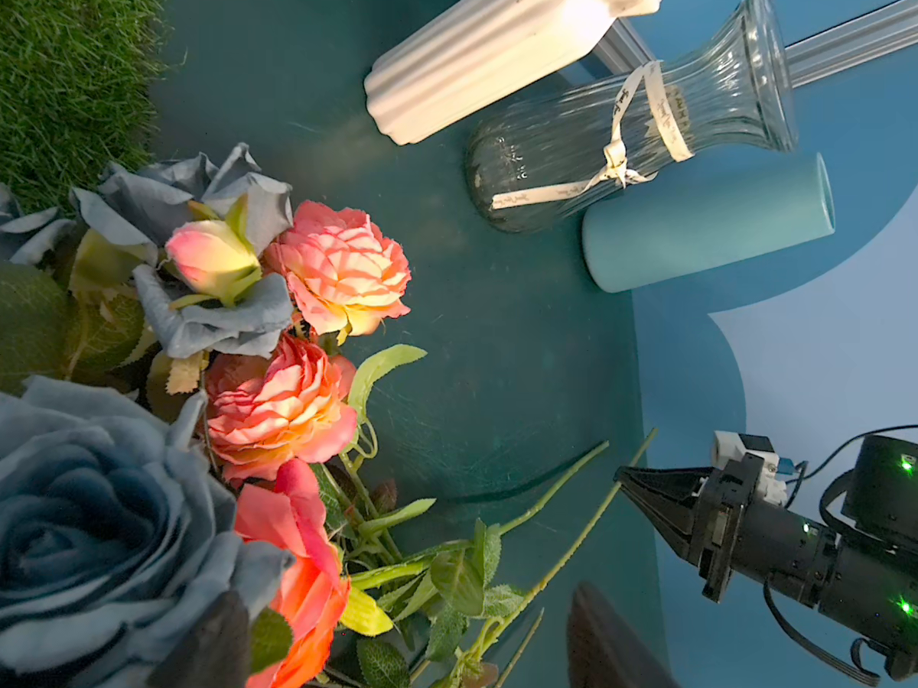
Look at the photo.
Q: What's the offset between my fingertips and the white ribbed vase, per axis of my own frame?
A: Right: 2.6 inches, up: 3.7 inches, forward: 9.2 inches
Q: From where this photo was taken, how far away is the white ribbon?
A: 13.9 inches
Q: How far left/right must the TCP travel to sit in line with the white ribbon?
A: Right: 5.6 inches
